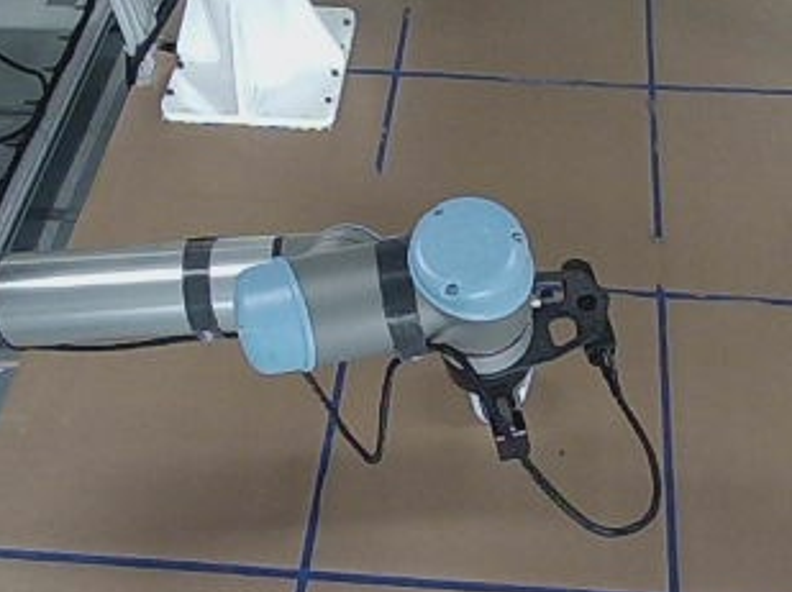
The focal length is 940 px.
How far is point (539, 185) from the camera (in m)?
1.347
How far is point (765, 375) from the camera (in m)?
1.167
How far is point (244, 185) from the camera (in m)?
1.347
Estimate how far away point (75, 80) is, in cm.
255.0
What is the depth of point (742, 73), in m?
1.494
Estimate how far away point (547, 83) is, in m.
1.470
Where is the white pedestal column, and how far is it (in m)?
(249, 47), 1.370 m
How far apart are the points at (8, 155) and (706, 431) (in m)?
1.992
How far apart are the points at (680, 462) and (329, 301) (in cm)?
62.3
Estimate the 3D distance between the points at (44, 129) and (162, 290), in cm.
198.8
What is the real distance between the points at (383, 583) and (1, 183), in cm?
178.9
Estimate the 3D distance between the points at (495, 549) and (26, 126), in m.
1.992
